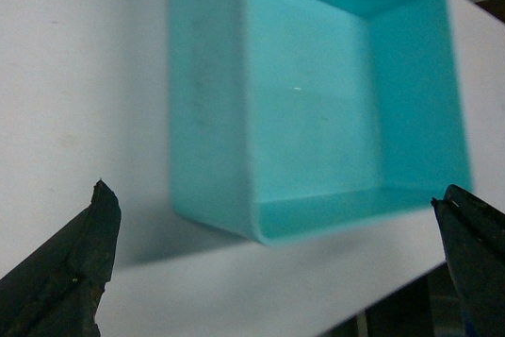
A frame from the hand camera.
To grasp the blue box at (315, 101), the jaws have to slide right.
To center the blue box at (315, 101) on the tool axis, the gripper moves 6.2 cm to the right and 11.4 cm down.
